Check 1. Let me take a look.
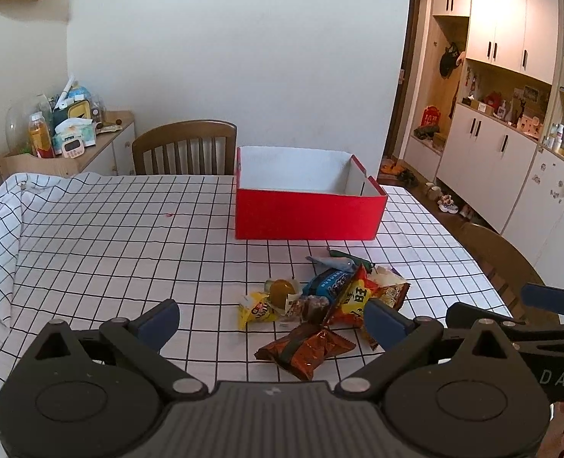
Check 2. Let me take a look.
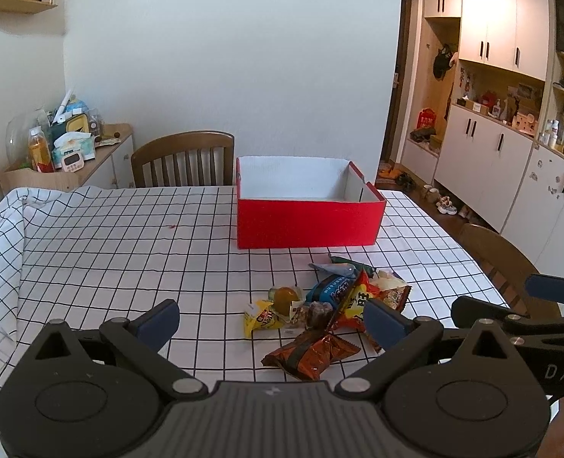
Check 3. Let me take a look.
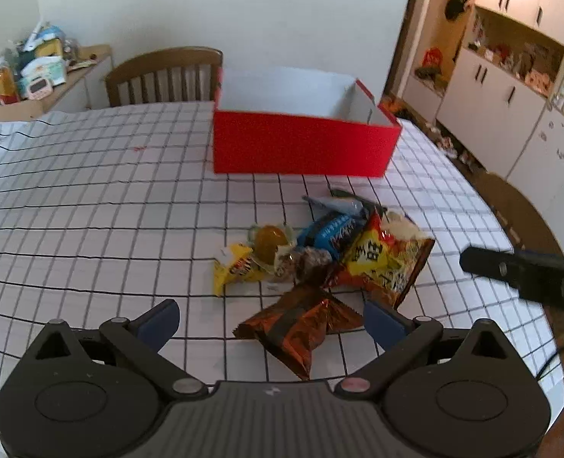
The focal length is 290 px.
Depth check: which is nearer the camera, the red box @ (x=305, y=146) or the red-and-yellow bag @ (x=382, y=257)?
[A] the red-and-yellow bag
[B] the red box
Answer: A
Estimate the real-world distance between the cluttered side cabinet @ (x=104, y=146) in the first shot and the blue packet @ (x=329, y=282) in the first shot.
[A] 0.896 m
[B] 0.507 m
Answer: A
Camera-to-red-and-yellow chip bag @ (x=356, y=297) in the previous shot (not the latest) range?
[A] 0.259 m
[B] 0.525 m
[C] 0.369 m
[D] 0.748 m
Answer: C
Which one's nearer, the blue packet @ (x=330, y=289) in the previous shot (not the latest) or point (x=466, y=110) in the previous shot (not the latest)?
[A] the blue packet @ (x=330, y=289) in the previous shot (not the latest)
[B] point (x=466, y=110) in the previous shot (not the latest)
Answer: A
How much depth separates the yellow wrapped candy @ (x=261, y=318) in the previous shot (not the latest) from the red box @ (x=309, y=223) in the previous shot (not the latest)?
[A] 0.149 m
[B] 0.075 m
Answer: A
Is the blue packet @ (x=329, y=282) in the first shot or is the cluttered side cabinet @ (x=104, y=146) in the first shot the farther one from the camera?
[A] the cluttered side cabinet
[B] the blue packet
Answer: A
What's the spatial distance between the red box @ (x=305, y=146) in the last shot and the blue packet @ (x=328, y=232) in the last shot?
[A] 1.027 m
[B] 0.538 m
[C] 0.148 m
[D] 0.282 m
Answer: C
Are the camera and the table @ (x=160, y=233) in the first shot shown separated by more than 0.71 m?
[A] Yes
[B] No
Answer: B
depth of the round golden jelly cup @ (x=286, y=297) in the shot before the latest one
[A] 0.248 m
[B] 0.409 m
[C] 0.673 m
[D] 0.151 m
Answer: B
